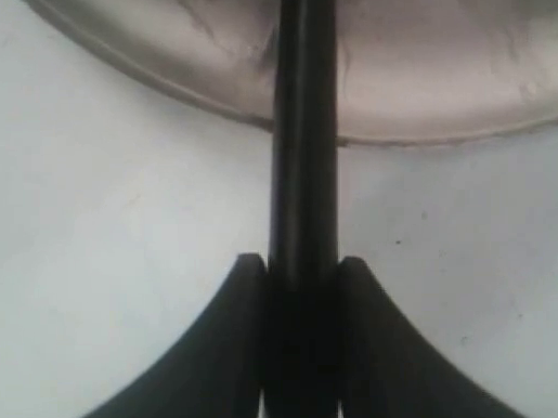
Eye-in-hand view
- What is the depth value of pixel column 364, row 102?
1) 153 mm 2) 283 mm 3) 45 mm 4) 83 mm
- 1
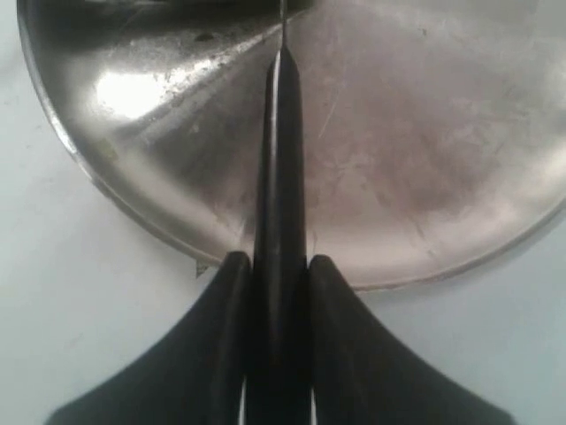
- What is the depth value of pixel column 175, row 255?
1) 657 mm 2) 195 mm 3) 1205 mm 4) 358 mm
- 2
